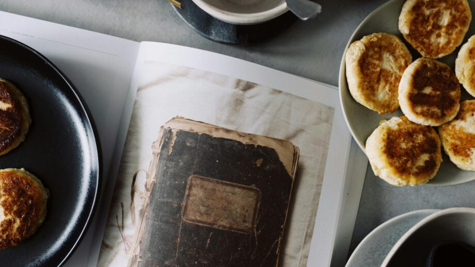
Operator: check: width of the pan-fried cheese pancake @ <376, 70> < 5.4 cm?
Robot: no
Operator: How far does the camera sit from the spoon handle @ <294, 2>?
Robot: 45.2 cm
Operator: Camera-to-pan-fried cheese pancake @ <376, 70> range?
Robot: 49.1 cm
